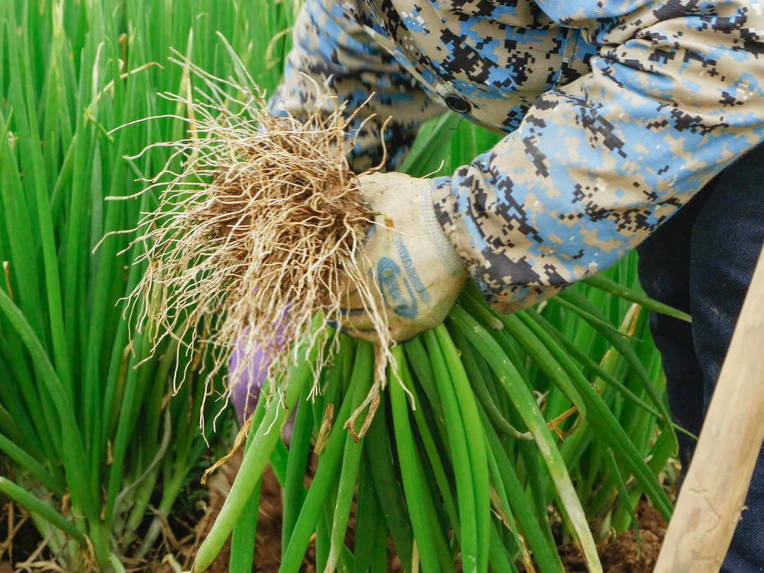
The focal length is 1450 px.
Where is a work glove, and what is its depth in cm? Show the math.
Location: (405, 261)
Opposite edges: (403, 174), (405, 338)
Size in pixels = sqrt((405 - 403)**2 + (338 - 174)**2) = 164 px
True size ~ 11.5 cm
Depth = focal length * true size / size in pixels = 1450 * 11.5 / 164 = 101.7 cm
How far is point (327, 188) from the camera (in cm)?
104.0
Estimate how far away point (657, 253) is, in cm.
121.7
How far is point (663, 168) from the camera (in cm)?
92.7
